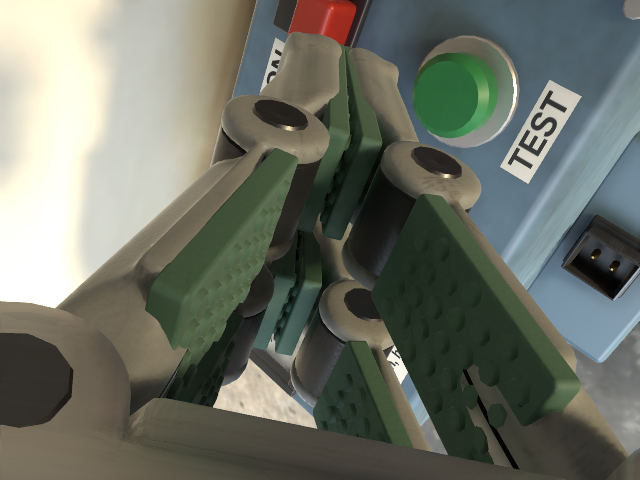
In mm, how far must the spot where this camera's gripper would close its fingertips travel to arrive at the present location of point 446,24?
67

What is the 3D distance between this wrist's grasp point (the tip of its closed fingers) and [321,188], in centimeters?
3.3

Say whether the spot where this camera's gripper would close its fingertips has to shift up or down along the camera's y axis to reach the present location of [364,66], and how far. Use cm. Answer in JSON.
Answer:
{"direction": "up", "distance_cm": 2.1}

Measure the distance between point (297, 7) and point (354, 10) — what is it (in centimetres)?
1.7

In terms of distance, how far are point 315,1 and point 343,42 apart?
16 millimetres

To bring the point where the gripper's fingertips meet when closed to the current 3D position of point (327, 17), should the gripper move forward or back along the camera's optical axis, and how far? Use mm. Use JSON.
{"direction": "forward", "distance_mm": 37}

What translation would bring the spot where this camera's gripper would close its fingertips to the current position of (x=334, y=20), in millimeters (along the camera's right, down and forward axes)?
(7, -49, 39)

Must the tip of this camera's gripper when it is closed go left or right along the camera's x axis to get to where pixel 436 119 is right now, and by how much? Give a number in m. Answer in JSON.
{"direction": "right", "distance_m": 0.033}

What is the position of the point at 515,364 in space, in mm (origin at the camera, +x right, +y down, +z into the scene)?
(21, 13, 63)

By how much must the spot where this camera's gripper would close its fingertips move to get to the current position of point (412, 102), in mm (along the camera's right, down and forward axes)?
(28, -24, 33)

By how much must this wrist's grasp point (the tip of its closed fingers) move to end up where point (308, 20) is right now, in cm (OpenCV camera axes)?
(-0.1, -4.9, 4.0)

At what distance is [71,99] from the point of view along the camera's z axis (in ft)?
0.91

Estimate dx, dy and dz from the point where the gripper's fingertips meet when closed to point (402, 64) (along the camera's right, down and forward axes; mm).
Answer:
(27, -38, 44)

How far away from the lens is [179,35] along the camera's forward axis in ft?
1.00

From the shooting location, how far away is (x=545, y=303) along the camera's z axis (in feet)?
0.84

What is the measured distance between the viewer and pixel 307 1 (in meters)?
0.17

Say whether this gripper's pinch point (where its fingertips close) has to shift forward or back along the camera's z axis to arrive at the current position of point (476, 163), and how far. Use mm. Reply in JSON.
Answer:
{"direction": "forward", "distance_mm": 38}

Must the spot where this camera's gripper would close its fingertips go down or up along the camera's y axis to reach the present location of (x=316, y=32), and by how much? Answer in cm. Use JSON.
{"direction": "up", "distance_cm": 4.5}

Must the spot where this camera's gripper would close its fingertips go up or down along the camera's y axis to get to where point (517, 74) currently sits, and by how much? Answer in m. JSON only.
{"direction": "up", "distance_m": 0.029}
